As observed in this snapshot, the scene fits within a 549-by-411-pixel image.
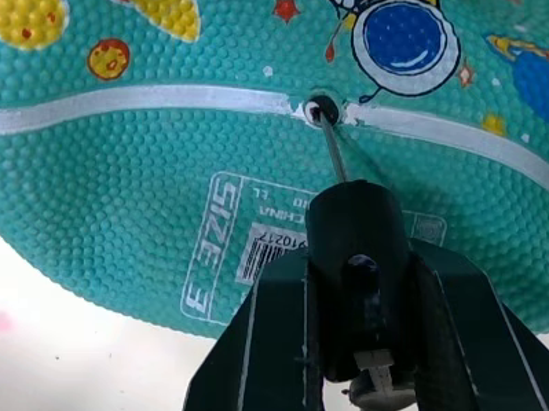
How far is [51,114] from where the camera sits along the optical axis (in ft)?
0.332

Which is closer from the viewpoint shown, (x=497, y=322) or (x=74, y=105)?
(x=497, y=322)

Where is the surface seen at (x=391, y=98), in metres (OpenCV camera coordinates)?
(0.022, -0.020, 0.103)

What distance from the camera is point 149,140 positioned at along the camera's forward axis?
0.113 metres

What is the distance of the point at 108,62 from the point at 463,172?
0.070 metres

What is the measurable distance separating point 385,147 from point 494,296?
4.3cm

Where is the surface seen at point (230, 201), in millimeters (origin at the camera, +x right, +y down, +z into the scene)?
(-9, -1, 117)

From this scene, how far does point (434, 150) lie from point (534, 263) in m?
0.028

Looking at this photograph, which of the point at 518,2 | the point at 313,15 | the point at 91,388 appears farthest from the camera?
the point at 91,388

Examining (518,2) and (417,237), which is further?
(417,237)

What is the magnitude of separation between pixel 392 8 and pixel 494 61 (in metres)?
0.020

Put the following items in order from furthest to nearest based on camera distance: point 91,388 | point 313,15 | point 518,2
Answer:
point 91,388
point 313,15
point 518,2

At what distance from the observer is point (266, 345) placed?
2.67 inches

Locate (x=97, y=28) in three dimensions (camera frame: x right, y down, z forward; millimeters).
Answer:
(-31, -31, 98)

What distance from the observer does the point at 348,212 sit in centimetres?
9.0

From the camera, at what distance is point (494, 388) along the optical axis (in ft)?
0.198

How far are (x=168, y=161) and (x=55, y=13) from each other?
0.116ft

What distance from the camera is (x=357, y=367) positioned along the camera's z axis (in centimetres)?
8.3

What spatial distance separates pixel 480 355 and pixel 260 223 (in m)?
0.061

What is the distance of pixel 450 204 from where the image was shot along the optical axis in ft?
0.342

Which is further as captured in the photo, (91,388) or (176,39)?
(91,388)

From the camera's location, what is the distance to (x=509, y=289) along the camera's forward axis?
0.324ft

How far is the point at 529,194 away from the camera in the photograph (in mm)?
93
